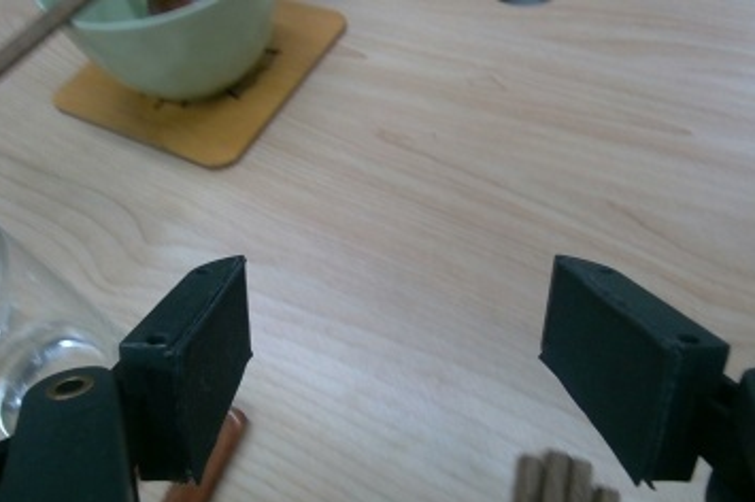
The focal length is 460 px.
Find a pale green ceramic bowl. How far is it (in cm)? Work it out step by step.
Location: (181, 52)
Edge pixels: (81, 49), (262, 49)
Apparent span = 262 - 81 = 181 px
Physical span ≈ 8.5 cm
Depth = focal length · physical span / apparent span = 460 · 8.5 / 181 = 21.6 cm
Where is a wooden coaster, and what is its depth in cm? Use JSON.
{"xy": [207, 130], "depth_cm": 25.2}
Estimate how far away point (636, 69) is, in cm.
25.0
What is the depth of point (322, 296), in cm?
19.9
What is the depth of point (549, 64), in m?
0.258
